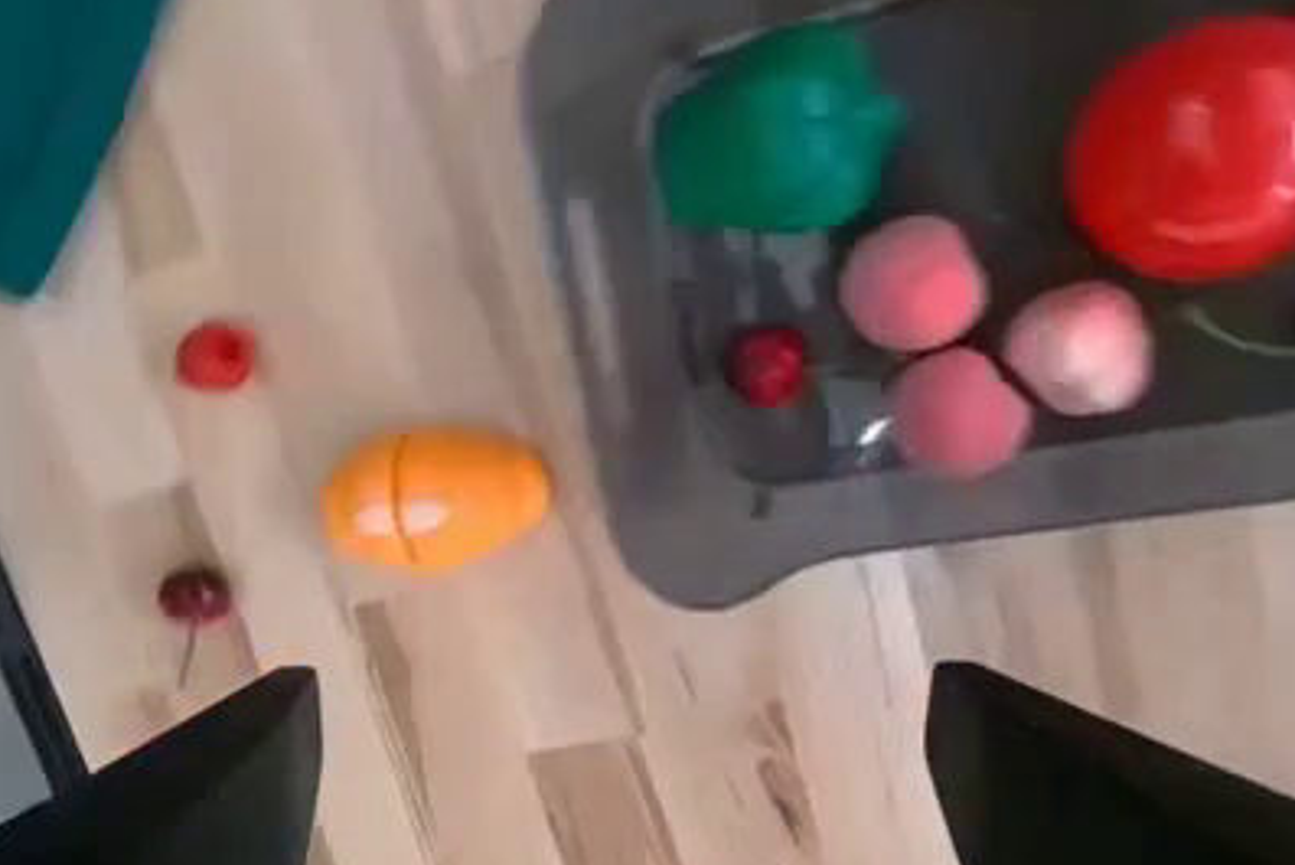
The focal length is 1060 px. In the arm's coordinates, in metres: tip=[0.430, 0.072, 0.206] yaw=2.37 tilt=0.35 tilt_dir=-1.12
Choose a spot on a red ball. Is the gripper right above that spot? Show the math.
Red ball: pixel (1208, 141)
Going straight down, the gripper lands at: (816, 433)
Gap right in the image ≈ 0.079 m
Gap up in the image ≈ 0.071 m
Image right, in the arm's axes = (cos(yaw), sin(yaw)) = (cos(2.37), sin(2.37)) = (-0.717, 0.697)
Image up, in the arm's axes = (-sin(yaw), cos(yaw)) = (-0.697, -0.717)
Move = gap right × image right + gap up × image up = 0.079 × (-0.717, 0.697) + 0.071 × (-0.697, -0.717) = (-0.106, 0.004) m
New position = tip + move = (0.430, 0.072) + (-0.106, 0.004) = (0.324, 0.076) m
Distance to move = √((-0.106)² + 0.004²) = 0.106 m
Lined up (within 0.02 m)? 0.106 ≥ 0.02, so no
